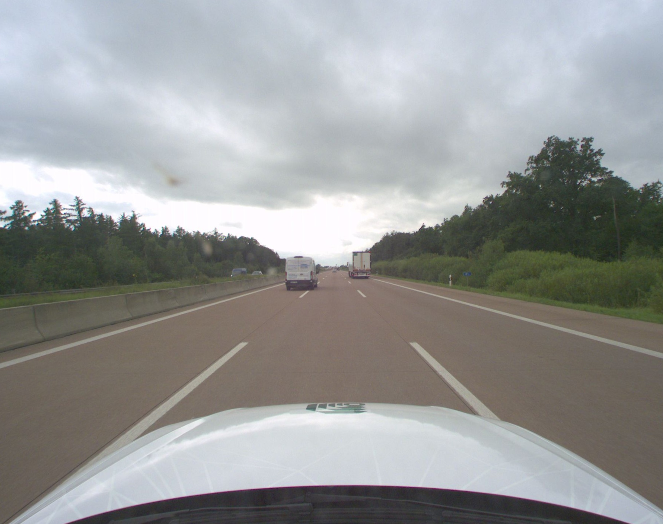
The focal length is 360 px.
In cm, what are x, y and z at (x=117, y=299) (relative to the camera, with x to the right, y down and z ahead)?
(-660, 113, 1107)

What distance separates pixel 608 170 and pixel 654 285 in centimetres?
6465

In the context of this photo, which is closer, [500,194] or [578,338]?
[578,338]

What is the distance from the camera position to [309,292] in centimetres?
2284

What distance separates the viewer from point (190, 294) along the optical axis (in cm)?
1655

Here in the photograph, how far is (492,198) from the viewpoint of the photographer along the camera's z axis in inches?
2360

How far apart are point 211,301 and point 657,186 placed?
3440 inches

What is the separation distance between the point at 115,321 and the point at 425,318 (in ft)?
30.0

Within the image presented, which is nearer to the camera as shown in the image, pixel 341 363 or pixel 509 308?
pixel 341 363

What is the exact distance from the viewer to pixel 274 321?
10.5 meters

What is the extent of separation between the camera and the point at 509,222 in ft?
220

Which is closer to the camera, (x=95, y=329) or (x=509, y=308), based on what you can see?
(x=95, y=329)

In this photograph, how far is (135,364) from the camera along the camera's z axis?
19.5ft

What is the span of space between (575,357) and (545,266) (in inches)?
1038

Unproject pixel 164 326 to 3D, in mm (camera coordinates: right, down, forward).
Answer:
(-4610, 1744, 9882)

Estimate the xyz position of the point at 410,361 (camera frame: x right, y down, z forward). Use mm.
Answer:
(1258, 1581, 5785)

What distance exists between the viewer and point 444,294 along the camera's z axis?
19.8 meters

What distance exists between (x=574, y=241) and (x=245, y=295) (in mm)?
53482

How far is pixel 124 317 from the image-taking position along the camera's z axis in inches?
438

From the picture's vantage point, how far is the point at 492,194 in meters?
60.5

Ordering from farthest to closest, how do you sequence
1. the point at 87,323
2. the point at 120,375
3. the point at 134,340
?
1. the point at 87,323
2. the point at 134,340
3. the point at 120,375

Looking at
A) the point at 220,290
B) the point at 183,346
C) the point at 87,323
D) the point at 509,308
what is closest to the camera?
the point at 183,346

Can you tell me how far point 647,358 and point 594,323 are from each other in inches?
153
